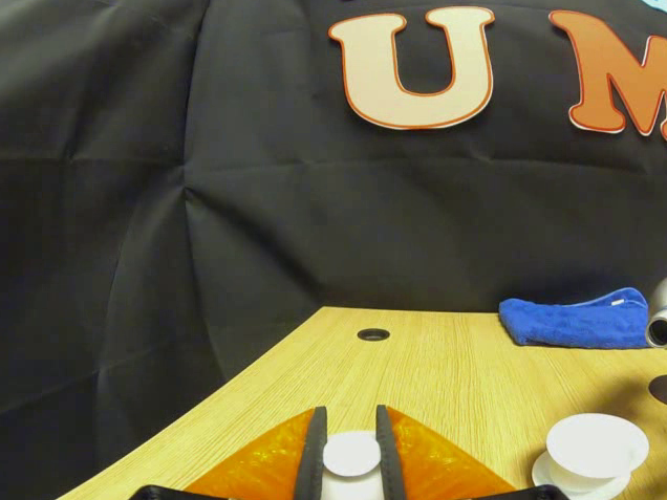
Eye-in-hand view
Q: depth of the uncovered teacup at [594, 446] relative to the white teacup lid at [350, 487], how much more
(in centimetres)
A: 6.4 centimeters
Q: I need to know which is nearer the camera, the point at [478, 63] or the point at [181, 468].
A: the point at [181, 468]
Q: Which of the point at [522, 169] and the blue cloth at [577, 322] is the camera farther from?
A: the point at [522, 169]
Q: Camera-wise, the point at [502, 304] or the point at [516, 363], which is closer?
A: the point at [516, 363]
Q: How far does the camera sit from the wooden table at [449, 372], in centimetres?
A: 42.0 centimeters
